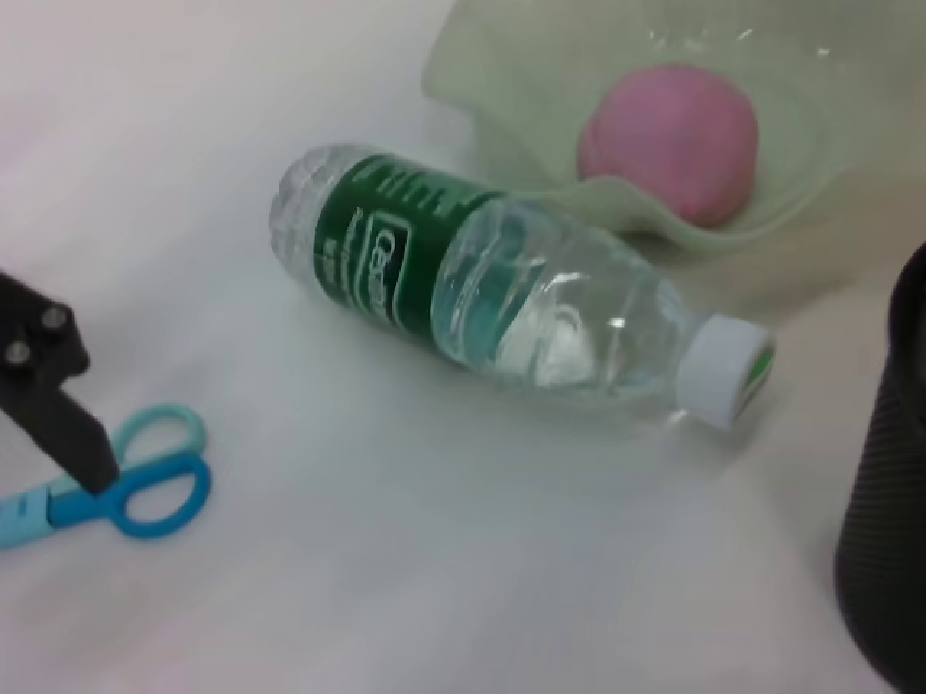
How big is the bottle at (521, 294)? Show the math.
True span ≈ 17.8 cm
Edge pixels: (276, 197), (758, 388)
Apparent span = √((758 − 276)² + (388 − 197)²) = 518 px
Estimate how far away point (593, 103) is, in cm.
38.7
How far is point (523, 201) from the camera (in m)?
0.28
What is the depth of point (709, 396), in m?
0.25
